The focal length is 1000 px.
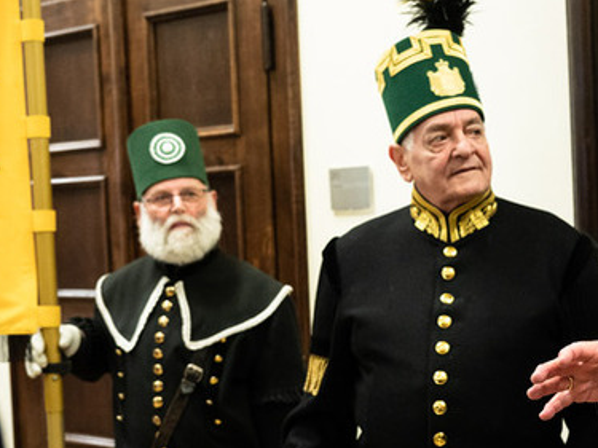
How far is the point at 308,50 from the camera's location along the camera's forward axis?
3.39 metres

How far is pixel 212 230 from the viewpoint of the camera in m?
3.18

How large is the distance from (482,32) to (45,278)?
145 cm

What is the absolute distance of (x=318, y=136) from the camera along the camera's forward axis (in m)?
3.38

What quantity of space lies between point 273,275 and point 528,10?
131 cm

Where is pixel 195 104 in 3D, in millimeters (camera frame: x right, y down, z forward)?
(-379, -445, 3785)

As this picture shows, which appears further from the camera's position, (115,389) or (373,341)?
(115,389)

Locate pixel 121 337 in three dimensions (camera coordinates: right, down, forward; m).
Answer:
(-0.54, 0.35, 3.16)

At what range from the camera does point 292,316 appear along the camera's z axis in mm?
3082

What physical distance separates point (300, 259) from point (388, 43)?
0.80m

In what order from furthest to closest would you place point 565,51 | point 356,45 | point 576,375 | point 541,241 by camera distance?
point 356,45 > point 565,51 > point 541,241 > point 576,375

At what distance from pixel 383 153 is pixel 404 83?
0.94 metres

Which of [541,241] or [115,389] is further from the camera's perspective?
[115,389]

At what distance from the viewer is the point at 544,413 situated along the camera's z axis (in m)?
1.70

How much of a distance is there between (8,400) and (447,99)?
312 centimetres

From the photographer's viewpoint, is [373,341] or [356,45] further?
[356,45]

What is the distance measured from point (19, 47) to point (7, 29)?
2.3 inches

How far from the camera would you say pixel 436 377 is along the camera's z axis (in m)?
2.13

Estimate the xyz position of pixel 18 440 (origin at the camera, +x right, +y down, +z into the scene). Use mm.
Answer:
(-1225, 957, 4552)

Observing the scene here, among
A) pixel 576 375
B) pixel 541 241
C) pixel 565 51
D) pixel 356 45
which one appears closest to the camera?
pixel 576 375

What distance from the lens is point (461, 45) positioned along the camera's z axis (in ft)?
7.52

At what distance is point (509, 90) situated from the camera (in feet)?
9.50

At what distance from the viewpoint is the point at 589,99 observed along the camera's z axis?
2587 millimetres
